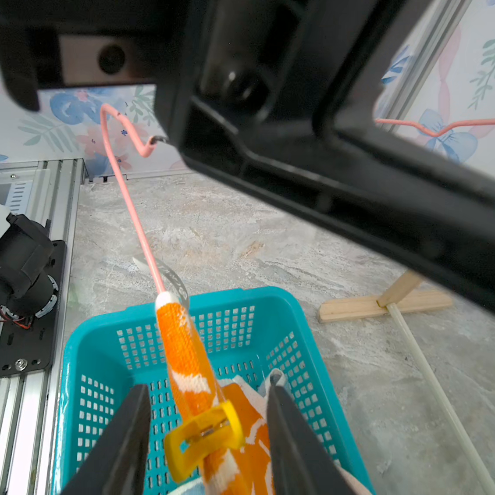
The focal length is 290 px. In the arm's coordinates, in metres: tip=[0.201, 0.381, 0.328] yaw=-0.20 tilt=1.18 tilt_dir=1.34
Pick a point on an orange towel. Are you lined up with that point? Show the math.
Orange towel: pixel (182, 347)
Where the gripper would land if lowered vertically: (213, 414)
Error right in the picture ≈ -0.013 m
Error up in the picture ≈ 0.026 m
Picture right, in the arm's axes = (cos(yaw), sin(yaw)) = (cos(-0.20), sin(-0.20)) = (0.980, -0.199)
Picture up, in the arm's axes = (-sin(yaw), cos(yaw)) = (0.199, 0.980)
Move = error right · picture right + error up · picture up = -0.013 · (0.980, -0.199) + 0.026 · (0.199, 0.980) = (-0.008, 0.028) m
Target = tip + move = (0.201, 0.381) + (-0.008, 0.028) = (0.193, 0.409) m
Length of the move = √((-0.008)² + 0.028²) = 0.029 m
Lined up (within 0.02 m)? 0.029 ≥ 0.02, so no
